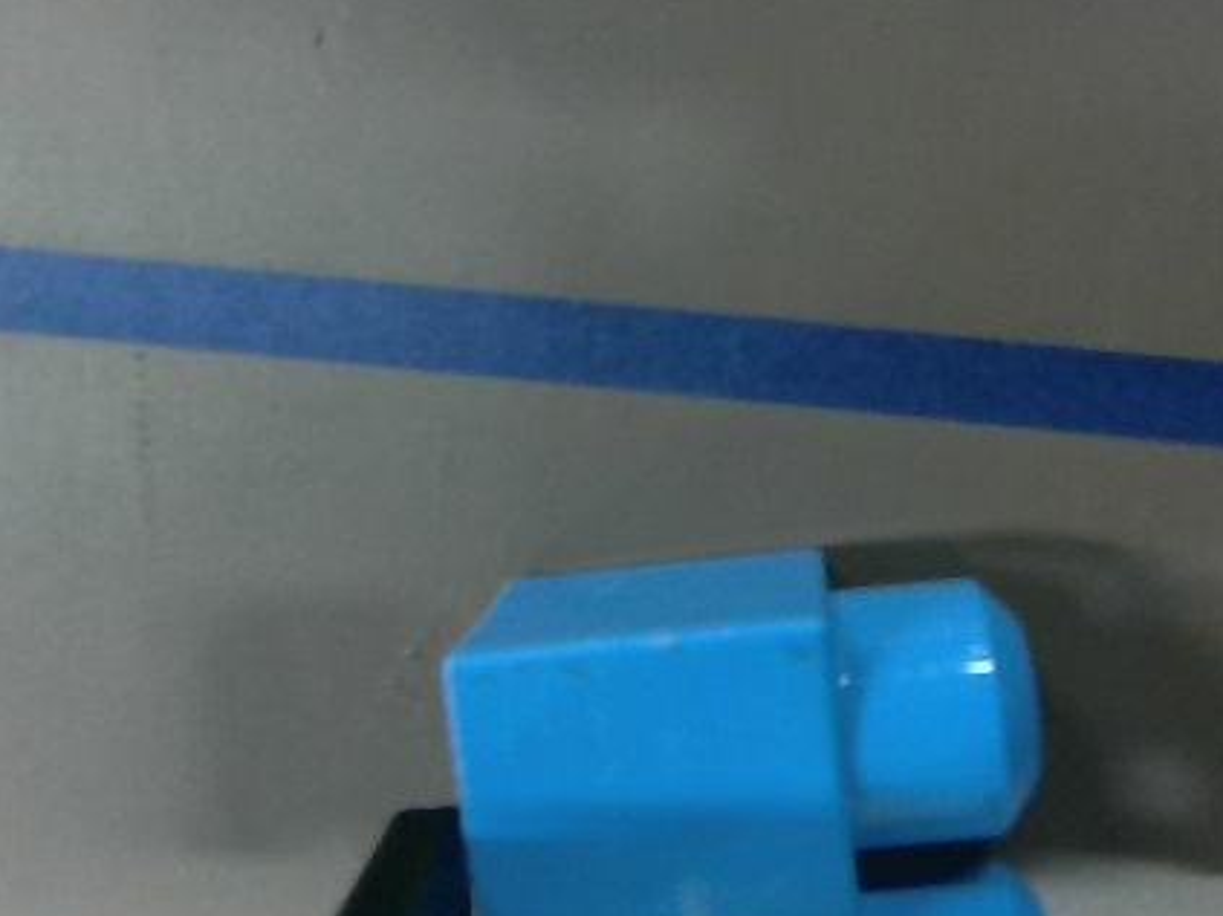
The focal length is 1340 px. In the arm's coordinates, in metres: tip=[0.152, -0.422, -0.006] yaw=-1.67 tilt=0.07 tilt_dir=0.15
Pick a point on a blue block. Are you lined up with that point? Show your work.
Blue block: at (689, 741)
Going straight down, the gripper lands at: (886, 835)
Gap right in the picture ≈ -0.020 m
Gap up in the picture ≈ 0.021 m
Picture right, in the arm's axes = (cos(yaw), sin(yaw)) = (cos(-1.67), sin(-1.67)) = (-0.099, -0.995)
Picture up, in the arm's axes = (-sin(yaw), cos(yaw)) = (0.995, -0.099)
Move = gap right × picture right + gap up × picture up = -0.020 × (-0.099, -0.995) + 0.021 × (0.995, -0.099) = (0.023, 0.018) m
Target = tip + move = (0.152, -0.422) + (0.023, 0.018) = (0.175, -0.404) m
Length of the move = √(0.023² + 0.018²) = 0.029 m
Lined up (within 0.02 m)? 0.029 ≥ 0.02, so no
